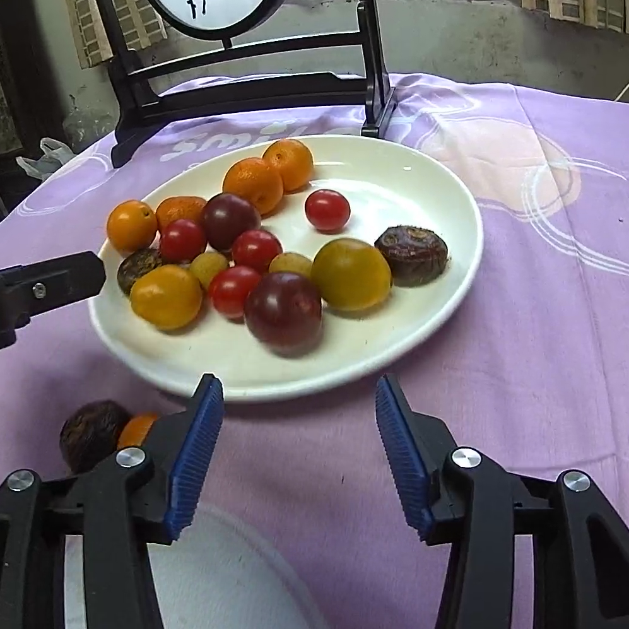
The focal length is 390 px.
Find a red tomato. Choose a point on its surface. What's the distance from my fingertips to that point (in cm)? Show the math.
Where the fingertips would meet: at (303, 392), depth ≈ 12.9 cm
Red tomato: at (328, 209), depth ≈ 25.3 cm
Ahead = object depth - fingertip depth = 25.3 - 12.9 = 12.4 cm
Right of the fingertips ≈ 1.7 cm
Down from the fingertips ≈ -8.6 cm
Total distance = √(ahead² + right² + down²) = √(12.4² + 1.7² + (-8.6)²) = 15.2 cm
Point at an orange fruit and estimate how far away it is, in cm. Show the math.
Position in the image: (251, 178)
Edge pixels: (231, 168), (281, 199)
Apparent span = √((281 - 231)² + (199 - 168)²) = 59 px
Actual span ≈ 4.4 cm
Depth = focal length · actual span / apparent span = 390 · 4.4 / 59 = 29.1 cm
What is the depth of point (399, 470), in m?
0.088
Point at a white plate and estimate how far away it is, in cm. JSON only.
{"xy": [391, 184], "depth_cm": 28.4}
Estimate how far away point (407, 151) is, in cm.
28.0
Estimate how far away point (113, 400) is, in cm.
18.4
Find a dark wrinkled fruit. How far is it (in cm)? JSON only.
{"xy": [416, 252], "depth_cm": 20.3}
